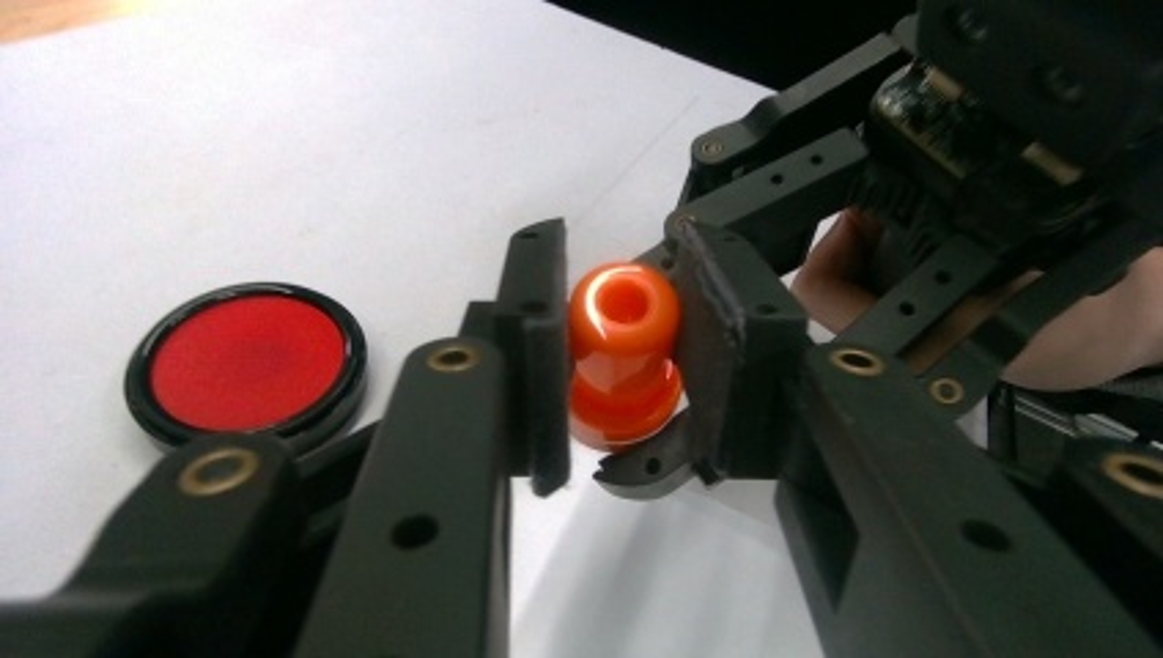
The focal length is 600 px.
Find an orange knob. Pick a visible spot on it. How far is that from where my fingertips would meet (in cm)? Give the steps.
Where the fingertips would meet: pixel (607, 303), depth ≈ 10.8 cm
Orange knob: pixel (624, 302), depth ≈ 10.3 cm
Forward = object depth − fingertip depth = 10.3 − 10.8 = -0.5 cm
Right of the fingertips ≈ 0.3 cm
Down from the fingertips ≈ 0.0 cm
Straight-line distance = √(forward² + right² + down²) = √((-0.5)² + 0.3² + 0.0²) = 0.6 cm
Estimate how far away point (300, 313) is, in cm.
20.4
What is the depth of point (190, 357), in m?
0.185
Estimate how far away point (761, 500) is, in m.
0.203
